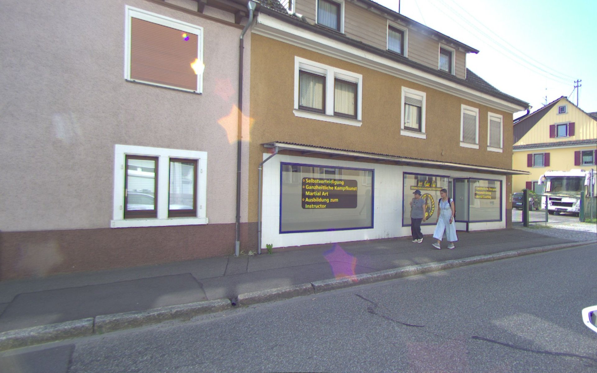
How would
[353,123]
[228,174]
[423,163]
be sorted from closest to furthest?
[228,174] → [353,123] → [423,163]

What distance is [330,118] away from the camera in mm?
8484

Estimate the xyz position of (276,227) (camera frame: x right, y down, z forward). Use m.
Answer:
(-0.60, 0.93, 7.62)

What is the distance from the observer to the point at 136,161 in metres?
6.19

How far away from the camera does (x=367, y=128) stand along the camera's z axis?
9.17 m

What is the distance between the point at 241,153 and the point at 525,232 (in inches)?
458

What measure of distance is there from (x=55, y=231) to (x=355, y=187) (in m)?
7.05

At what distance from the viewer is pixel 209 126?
672cm

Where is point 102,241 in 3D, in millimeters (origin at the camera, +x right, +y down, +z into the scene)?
(-3656, 934, 5648)

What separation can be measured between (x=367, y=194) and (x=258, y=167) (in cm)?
369

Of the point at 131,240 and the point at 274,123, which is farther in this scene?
the point at 274,123

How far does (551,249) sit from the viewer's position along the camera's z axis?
9215 mm

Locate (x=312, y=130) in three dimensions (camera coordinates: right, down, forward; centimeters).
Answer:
(31, -149, 815)

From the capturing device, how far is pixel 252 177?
7274 millimetres

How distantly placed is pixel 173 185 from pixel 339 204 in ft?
14.4

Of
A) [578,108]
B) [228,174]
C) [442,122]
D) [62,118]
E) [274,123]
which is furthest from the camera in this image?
[578,108]

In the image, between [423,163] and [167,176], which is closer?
[167,176]

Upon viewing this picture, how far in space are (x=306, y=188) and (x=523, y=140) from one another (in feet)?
108

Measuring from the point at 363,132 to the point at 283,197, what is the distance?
3228 mm

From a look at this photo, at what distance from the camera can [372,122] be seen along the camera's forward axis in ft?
30.6

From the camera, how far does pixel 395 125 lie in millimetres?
9864

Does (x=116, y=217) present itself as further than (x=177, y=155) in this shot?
No

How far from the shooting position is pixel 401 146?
32.8 feet
